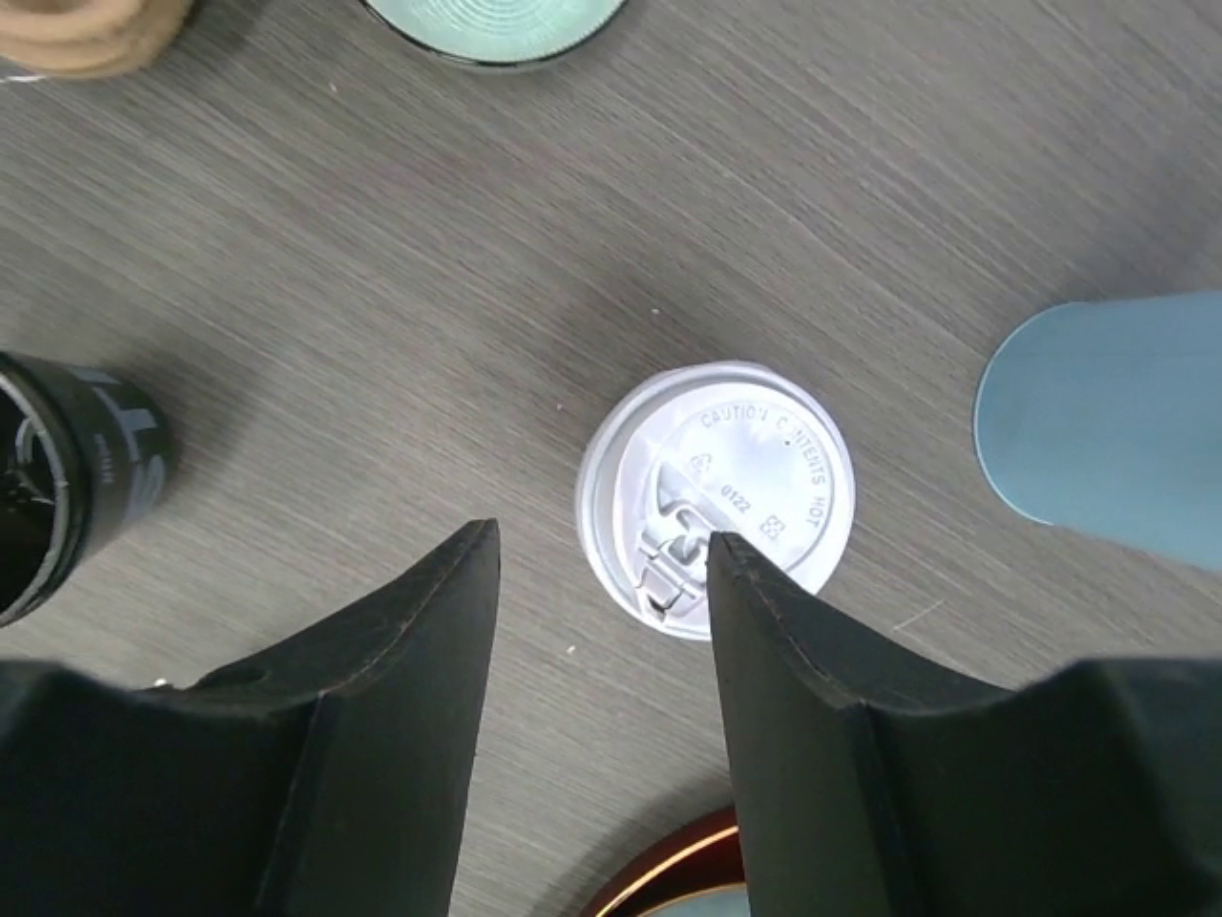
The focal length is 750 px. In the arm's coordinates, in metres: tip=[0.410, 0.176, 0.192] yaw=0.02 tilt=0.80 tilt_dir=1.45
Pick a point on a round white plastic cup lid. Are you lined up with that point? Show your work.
Round white plastic cup lid: at (718, 447)
Where the gripper would land if it went straight down: (548, 466)
Gap right in the picture ≈ 0.045 m
Gap up in the picture ≈ 0.014 m
Picture right, in the arm's axes = (cos(yaw), sin(yaw)) = (cos(0.02), sin(0.02)) = (1.000, 0.020)
Picture up, in the arm's axes = (-sin(yaw), cos(yaw)) = (-0.020, 1.000)
Move = gap right × picture right + gap up × picture up = 0.045 × (1.000, 0.020) + 0.014 × (-0.020, 1.000) = (0.045, 0.015) m
Target = tip + move = (0.410, 0.176) + (0.045, 0.015) = (0.455, 0.191) m
Distance to move = √(0.045² + 0.015²) = 0.047 m
Lined up (within 0.02 m)? 0.047 ≥ 0.02, so no
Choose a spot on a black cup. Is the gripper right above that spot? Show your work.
Black cup: at (86, 444)
Where the gripper would land if it went straight down: (548, 466)
Gap right in the picture ≈ -0.137 m
Gap up in the picture ≈ 0.015 m
Picture right, in the arm's axes = (cos(yaw), sin(yaw)) = (cos(0.02), sin(0.02)) = (1.000, 0.020)
Picture up, in the arm's axes = (-sin(yaw), cos(yaw)) = (-0.020, 1.000)
Move = gap right × picture right + gap up × picture up = -0.137 × (1.000, 0.020) + 0.015 × (-0.020, 1.000) = (-0.137, 0.012) m
Target = tip + move = (0.410, 0.176) + (-0.137, 0.012) = (0.273, 0.188) m
Distance to move = √((-0.137)² + 0.012²) = 0.138 m
Lined up (within 0.02 m)? 0.138 ≥ 0.02, so no
